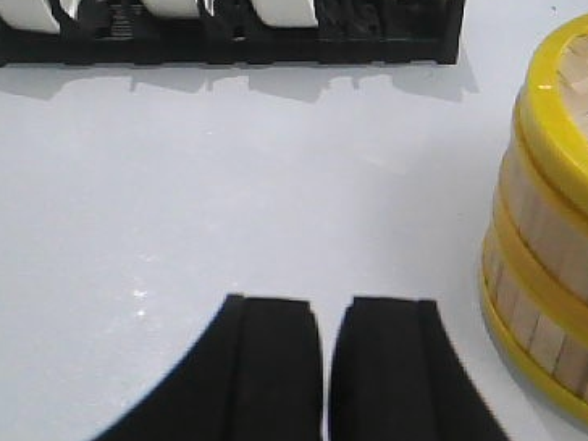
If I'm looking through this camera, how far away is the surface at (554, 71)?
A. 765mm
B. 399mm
B. 399mm
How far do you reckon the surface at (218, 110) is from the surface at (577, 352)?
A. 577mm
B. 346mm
B. 346mm
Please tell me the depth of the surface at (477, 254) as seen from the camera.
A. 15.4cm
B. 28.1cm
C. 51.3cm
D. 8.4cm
C. 51.3cm
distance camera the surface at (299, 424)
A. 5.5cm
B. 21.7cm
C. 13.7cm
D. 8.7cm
D. 8.7cm
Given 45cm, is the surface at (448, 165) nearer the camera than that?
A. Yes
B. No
B. No
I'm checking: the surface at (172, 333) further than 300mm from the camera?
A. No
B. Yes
B. Yes
